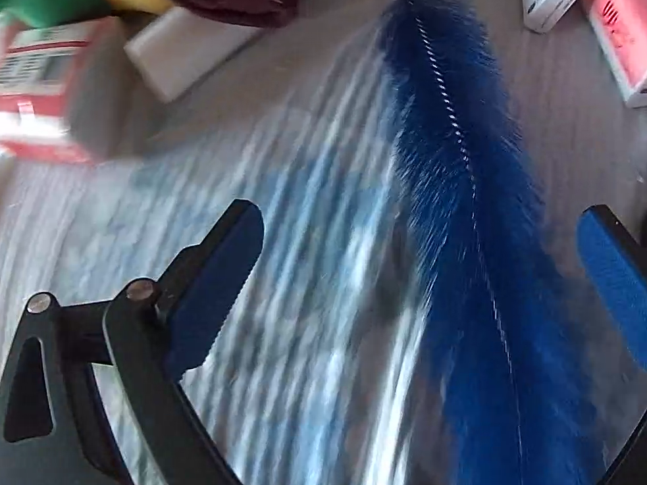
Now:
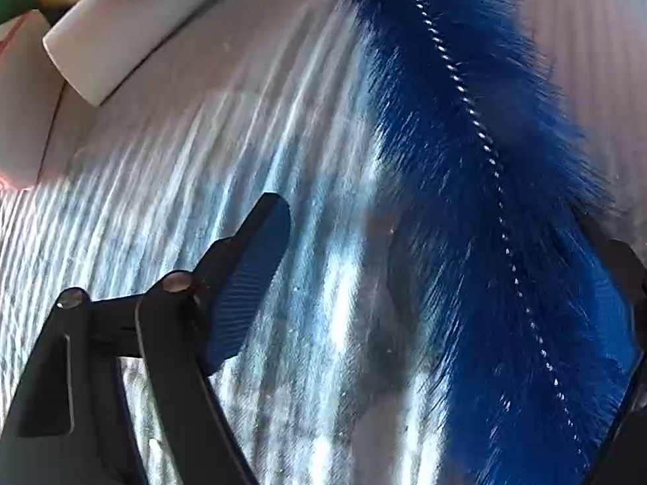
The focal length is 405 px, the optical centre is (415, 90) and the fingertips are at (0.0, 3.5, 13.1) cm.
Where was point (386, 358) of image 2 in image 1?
[386, 297]
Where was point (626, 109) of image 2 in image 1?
[568, 150]
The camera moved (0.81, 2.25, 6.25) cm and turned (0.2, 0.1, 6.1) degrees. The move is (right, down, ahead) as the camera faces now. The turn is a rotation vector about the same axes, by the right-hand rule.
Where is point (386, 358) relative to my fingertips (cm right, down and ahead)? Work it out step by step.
Same point in image 1: (386, 297)
Lens distortion: too large to triangulate
Depth ≈ 8.6 cm
Right of the camera ≈ -0.7 cm
Down from the camera ≈ 6.8 cm
From the fingertips = (right, down, depth) − fingertips = (-0.7, 6.8, 8.6) − (0.0, 3.5, 13.1) = (-0.7, 3.3, -4.5) cm
Between the fingers? no
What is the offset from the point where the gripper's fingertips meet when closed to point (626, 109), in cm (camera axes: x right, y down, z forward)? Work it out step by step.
Same point in image 1: (568, 150)
Lens distortion: too large to triangulate
Depth ≈ 13.9 cm
Right of the camera ≈ 8.1 cm
Down from the camera ≈ 0.7 cm
From the fingertips = (right, down, depth) − fingertips = (8.1, 0.7, 13.9) − (0.0, 3.5, 13.1) = (8.1, -2.8, 0.8) cm
Between the fingers? no
